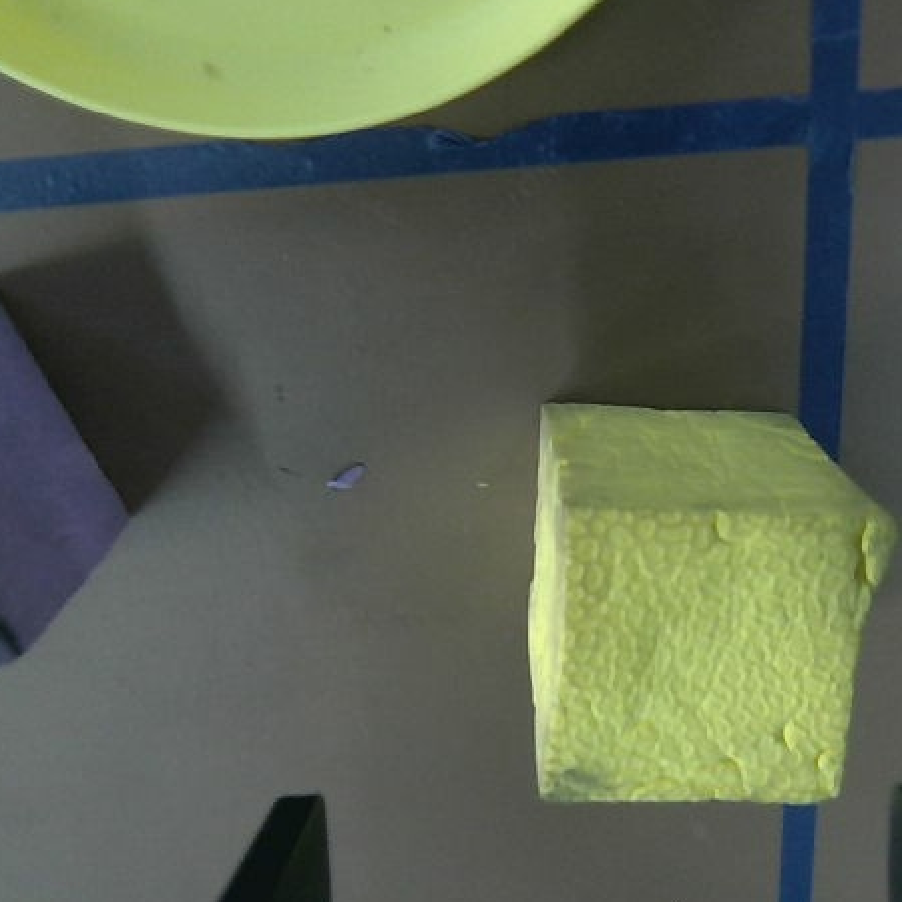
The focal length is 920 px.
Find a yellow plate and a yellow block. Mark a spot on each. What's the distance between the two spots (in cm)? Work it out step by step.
Yellow plate: at (259, 64), depth ≈ 17.7 cm
Yellow block: at (711, 556), depth ≈ 15.9 cm
Offset across the image ≈ 12.5 cm
Depth offset = 17.7 − 15.9 = 1.8 cm
Total distance = √(offset across the image² + depth offset²) = √(12.5² + 1.8²) = 12.6 cm
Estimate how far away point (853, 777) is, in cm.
25.7
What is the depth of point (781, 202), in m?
0.200
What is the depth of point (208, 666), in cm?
23.2
